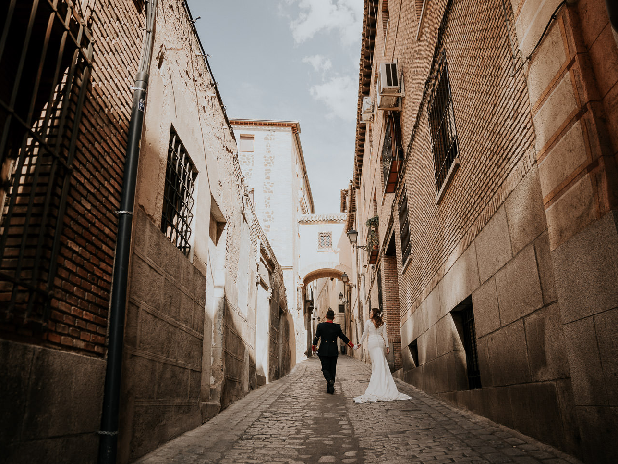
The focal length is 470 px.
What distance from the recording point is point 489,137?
202 inches

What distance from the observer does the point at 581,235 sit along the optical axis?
3170 mm

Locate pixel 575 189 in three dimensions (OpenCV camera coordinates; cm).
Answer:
(187, -30, 326)

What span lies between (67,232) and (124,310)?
0.81 meters

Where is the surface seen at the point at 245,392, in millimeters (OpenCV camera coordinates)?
(-1217, 3084, 9019)

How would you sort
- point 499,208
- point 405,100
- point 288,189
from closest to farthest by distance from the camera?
point 499,208 → point 405,100 → point 288,189

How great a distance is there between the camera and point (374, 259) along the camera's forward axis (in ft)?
55.1

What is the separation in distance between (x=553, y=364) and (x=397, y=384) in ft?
24.0

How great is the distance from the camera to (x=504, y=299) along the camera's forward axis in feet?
15.3

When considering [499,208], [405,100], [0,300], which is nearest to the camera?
[0,300]

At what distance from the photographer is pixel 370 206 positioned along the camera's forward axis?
60.5 ft

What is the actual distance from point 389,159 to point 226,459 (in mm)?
8928

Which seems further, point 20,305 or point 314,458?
point 314,458

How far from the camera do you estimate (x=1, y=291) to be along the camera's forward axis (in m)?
2.92

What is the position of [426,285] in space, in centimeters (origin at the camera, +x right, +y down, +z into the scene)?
(223, 102, 887)

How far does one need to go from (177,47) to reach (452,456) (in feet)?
17.1

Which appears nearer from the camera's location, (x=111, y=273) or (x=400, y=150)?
(x=111, y=273)

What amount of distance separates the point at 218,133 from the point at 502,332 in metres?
5.12

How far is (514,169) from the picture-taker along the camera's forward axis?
175 inches

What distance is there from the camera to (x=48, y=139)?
322cm

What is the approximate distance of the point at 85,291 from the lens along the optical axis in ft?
11.3

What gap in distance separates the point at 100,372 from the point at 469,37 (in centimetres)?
534

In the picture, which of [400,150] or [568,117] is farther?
[400,150]
